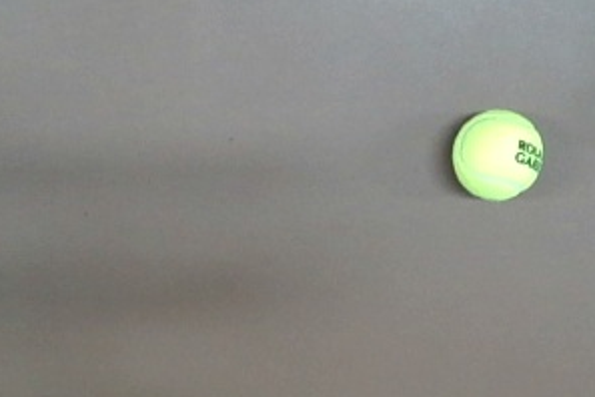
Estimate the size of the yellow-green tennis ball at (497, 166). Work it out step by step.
Physical size ≈ 6.6 cm
Opposite edges: (497, 111), (497, 199)
Size in pixels = 199 - 111 = 88 px
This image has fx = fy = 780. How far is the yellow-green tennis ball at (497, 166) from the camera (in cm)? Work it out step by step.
Distance = focal length * physical size / size in pixels = 780 * 6.6 / 88 = 58.5 cm
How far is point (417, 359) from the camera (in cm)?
66.6
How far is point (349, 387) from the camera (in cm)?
67.4
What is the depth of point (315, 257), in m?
0.65
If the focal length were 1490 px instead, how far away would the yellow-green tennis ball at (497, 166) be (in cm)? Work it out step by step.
Distance = focal length * physical size / size in pixels = 1490 * 6.6 / 88 = 111.8 cm
